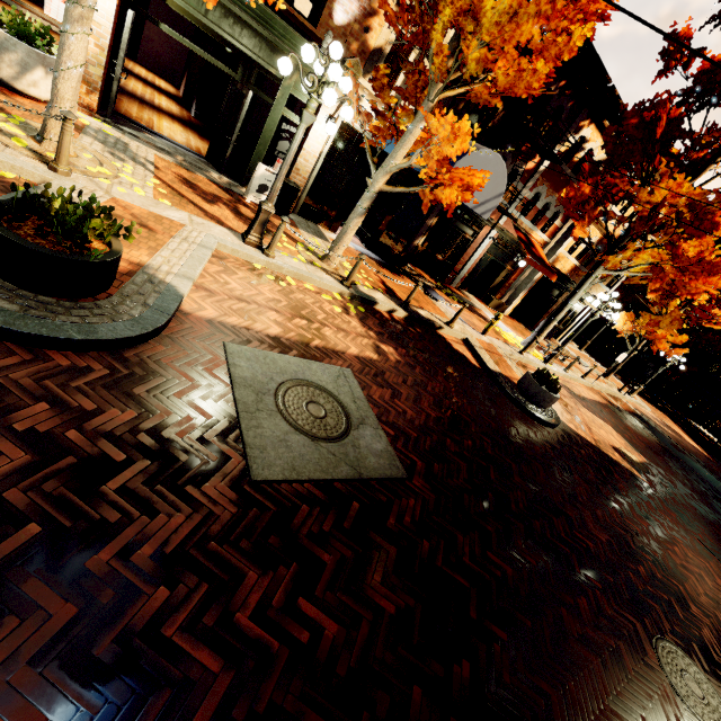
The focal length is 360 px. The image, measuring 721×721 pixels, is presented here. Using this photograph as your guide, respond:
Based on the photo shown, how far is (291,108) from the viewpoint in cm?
1283

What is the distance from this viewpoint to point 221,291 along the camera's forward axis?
18.4 ft

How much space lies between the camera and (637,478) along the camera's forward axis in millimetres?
9977

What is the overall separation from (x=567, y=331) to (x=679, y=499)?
15191mm

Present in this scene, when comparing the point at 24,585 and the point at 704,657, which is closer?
the point at 24,585

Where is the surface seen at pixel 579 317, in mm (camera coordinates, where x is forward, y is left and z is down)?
(23375, -14208, -2812)

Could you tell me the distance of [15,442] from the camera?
8.20 ft

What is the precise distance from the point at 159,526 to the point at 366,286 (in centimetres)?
785

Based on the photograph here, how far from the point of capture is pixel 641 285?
3628 centimetres

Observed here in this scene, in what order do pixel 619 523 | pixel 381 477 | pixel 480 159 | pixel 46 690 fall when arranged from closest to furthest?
pixel 46 690 < pixel 381 477 < pixel 619 523 < pixel 480 159

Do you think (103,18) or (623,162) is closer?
(103,18)

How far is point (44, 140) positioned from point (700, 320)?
26840 mm

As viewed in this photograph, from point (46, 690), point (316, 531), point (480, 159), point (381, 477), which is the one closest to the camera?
point (46, 690)

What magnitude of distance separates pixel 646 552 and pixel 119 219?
10.5 meters

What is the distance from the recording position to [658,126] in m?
10.6

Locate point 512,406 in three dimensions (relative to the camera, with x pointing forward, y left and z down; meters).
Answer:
(8.93, -3.75, 1.13)

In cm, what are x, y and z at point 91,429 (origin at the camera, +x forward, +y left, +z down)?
(285, 213, 55)

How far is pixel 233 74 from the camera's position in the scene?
936 cm

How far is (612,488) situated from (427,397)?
17.4 ft

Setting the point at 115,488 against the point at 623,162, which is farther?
the point at 623,162

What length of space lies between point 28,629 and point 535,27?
929 cm

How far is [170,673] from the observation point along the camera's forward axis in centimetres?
203

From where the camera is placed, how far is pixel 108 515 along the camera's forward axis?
2.46 m
